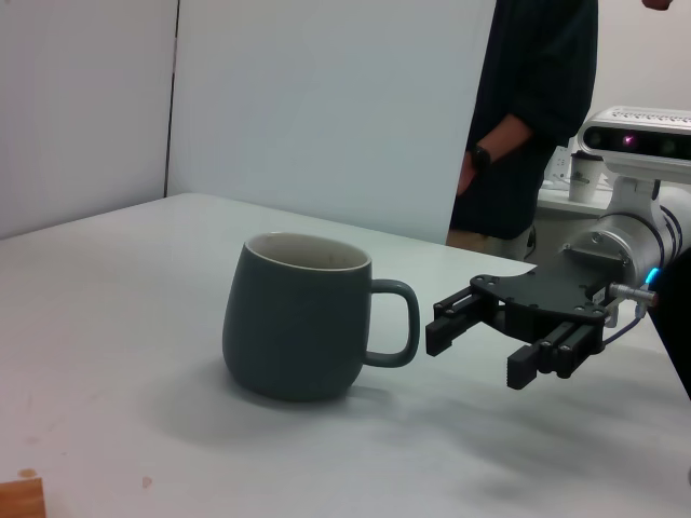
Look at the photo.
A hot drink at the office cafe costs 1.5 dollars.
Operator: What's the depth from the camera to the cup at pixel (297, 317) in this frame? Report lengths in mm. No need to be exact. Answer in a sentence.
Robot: The cup at pixel (297, 317) sits about 387 millimetres away.
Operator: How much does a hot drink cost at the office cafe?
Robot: 1.5 dollars
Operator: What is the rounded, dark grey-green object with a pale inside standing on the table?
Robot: It is a mug with a handle.
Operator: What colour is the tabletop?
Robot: White
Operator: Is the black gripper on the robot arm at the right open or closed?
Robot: The gripper is open, with its two fingers spread apart.
